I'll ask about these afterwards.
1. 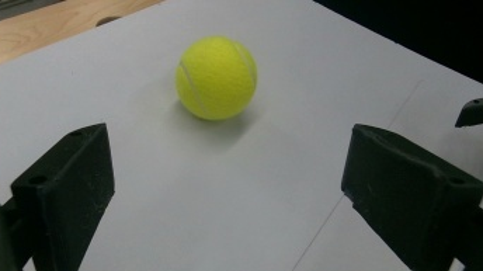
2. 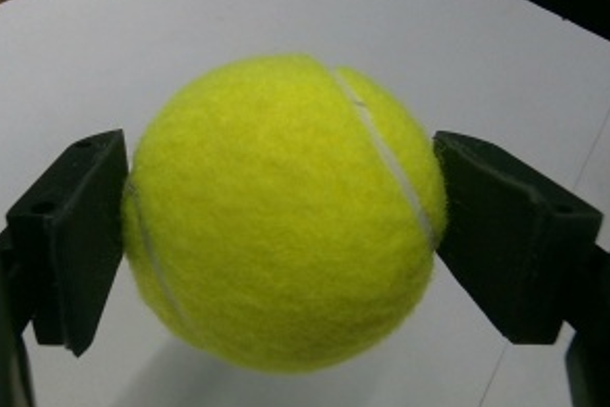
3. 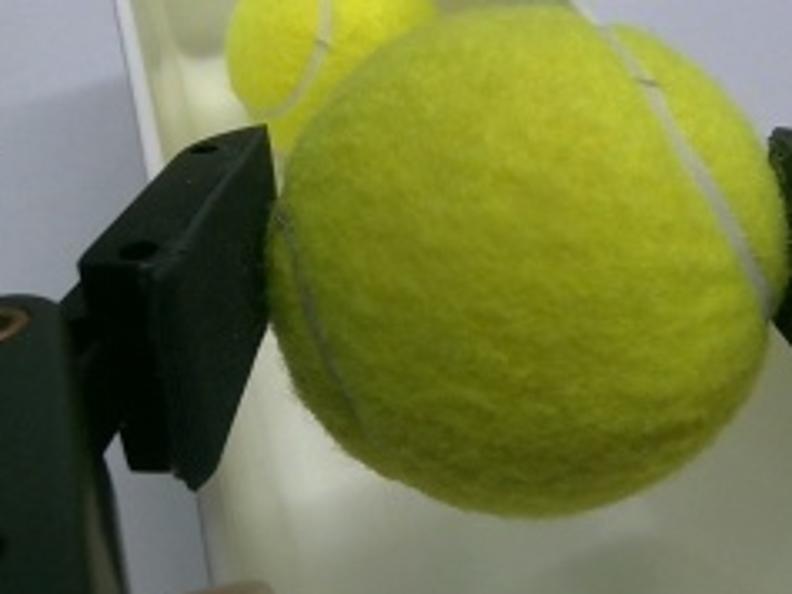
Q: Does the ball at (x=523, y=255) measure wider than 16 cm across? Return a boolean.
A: False
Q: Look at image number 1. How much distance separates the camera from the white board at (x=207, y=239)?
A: Around 20.3 cm.
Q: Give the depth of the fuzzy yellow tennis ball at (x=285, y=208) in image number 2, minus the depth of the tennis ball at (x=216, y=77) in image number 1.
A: -14.6 cm.
